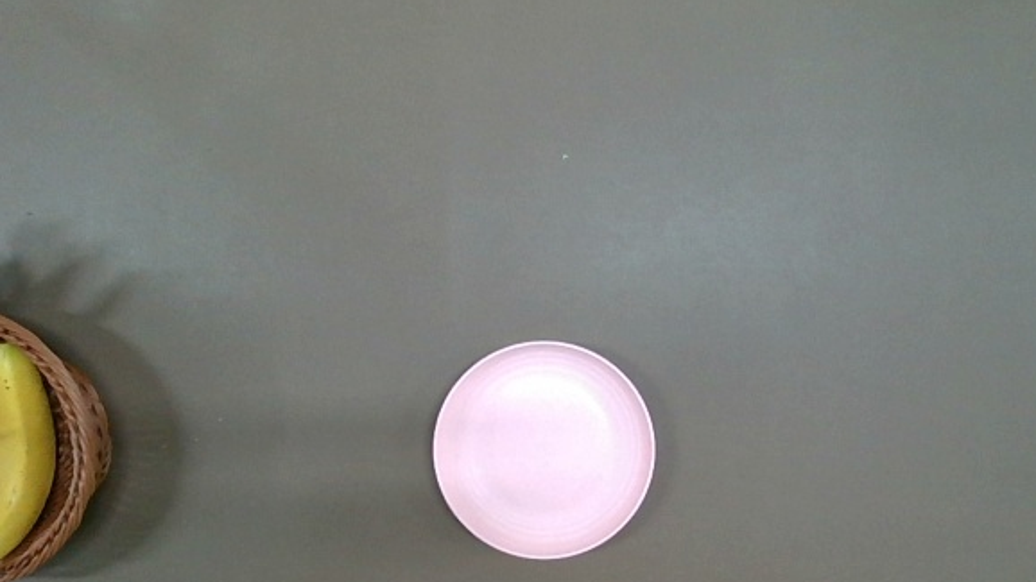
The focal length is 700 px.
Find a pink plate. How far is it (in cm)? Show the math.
Location: (543, 432)
Edges: (466, 527), (621, 372)
Size in the image = √((621 - 466)² + (527 - 372)²) = 219 px
Real size ≈ 19.8 cm
Depth = focal length × real size / size in the image = 700 × 19.8 / 219 = 63.3 cm
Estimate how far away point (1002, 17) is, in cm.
61.3
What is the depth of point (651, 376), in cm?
63.7
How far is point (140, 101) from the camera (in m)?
0.611
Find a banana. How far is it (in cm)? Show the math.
Location: (25, 414)
Edges: (27, 357), (27, 532)
Size in the image = 532 - 357 = 175 px
Real size ≈ 15.2 cm
Depth = focal length × real size / size in the image = 700 × 15.2 / 175 = 60.8 cm
